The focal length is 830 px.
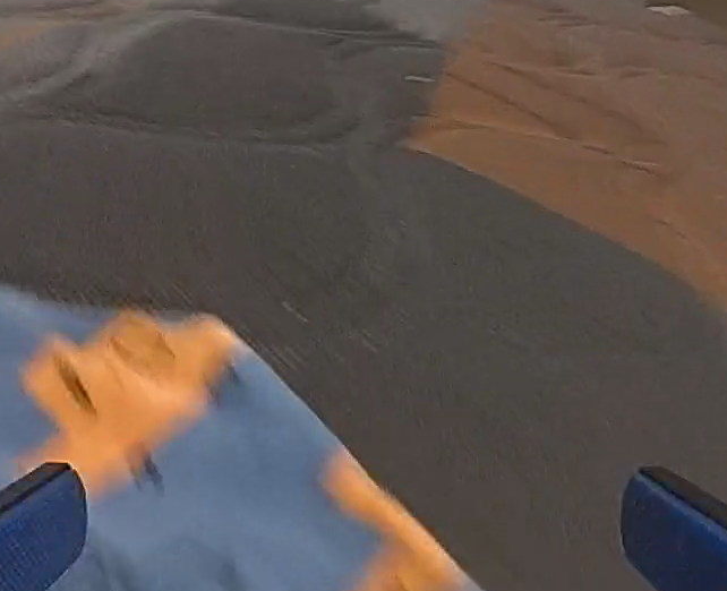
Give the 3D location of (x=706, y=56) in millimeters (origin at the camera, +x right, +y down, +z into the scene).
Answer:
(415, -287, 929)

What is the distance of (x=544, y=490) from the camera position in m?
0.265

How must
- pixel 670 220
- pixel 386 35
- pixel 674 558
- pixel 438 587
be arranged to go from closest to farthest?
pixel 674 558 < pixel 438 587 < pixel 670 220 < pixel 386 35

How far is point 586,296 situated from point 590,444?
10.8 cm

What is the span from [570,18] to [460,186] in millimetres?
564

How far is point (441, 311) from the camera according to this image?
1.144 feet

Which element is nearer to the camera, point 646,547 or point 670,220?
point 646,547

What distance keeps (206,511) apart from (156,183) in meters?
0.217

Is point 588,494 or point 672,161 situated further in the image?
point 672,161

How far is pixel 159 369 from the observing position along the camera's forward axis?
25.8 cm

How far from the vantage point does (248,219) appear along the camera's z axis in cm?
38.2

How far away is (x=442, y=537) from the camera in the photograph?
0.790ft

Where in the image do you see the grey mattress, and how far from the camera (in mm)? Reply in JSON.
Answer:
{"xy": [515, 279], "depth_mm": 383}

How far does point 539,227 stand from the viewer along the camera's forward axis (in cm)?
43.4

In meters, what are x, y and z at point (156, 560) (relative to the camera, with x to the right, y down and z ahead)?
(-0.050, 0.065, 0.193)

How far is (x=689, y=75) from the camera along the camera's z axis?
2.708 feet

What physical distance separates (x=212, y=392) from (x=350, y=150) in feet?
0.805

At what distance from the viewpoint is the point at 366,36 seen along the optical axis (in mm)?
678
